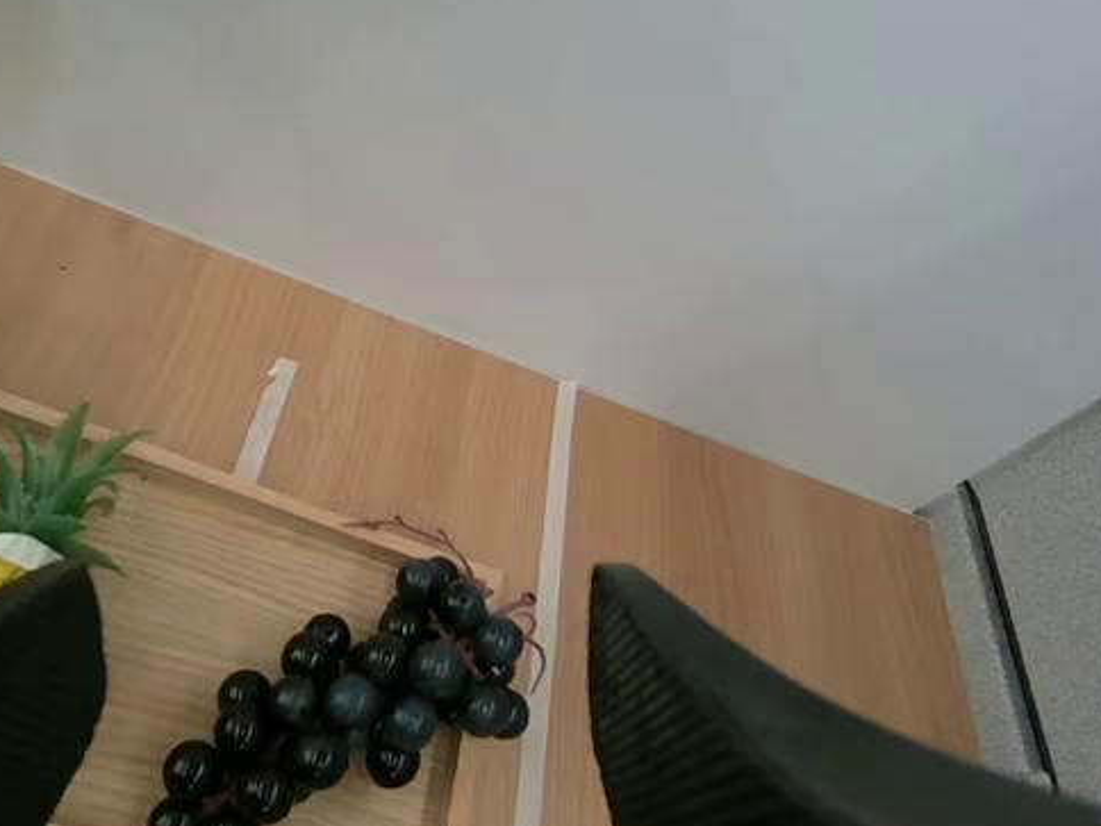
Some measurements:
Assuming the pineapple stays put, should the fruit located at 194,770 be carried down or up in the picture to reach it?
up
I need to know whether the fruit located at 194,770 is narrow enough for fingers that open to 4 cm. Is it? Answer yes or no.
yes
